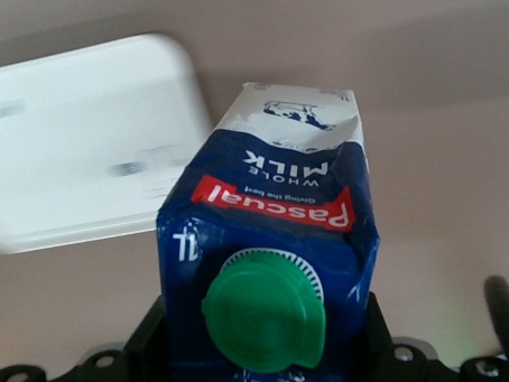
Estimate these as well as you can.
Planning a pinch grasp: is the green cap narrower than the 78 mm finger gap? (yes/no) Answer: yes
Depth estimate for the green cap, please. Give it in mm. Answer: 115
